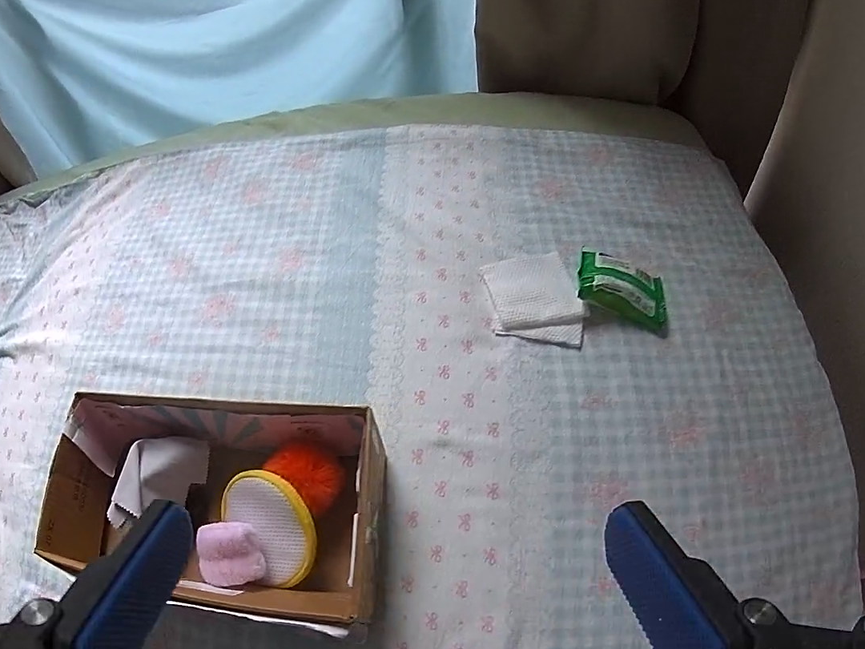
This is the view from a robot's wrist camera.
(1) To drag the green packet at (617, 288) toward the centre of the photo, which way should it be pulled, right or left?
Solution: Left
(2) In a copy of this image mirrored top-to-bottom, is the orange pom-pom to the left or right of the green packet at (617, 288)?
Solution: Left
